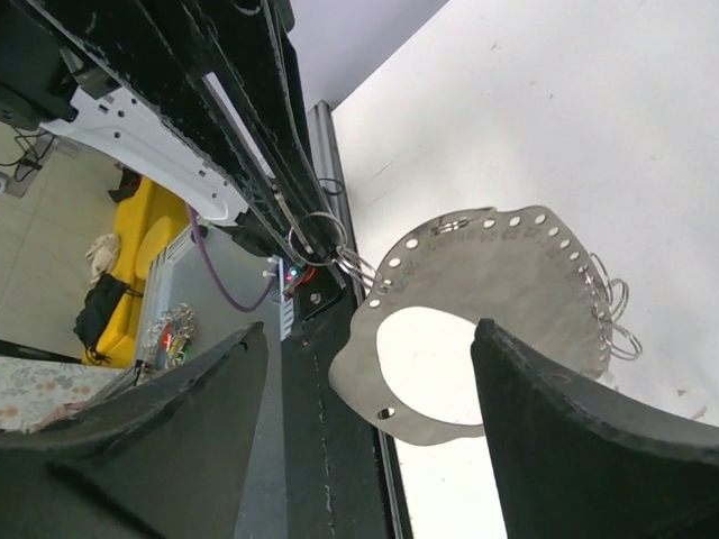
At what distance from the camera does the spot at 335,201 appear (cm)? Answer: about 65.5 cm
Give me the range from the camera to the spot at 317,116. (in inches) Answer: about 31.4 in
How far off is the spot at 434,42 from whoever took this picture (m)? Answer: about 0.657 m
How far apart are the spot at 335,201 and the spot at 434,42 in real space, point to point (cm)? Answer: about 25.6 cm
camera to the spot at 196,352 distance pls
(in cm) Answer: about 79.0 cm
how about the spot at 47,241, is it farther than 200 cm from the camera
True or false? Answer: true
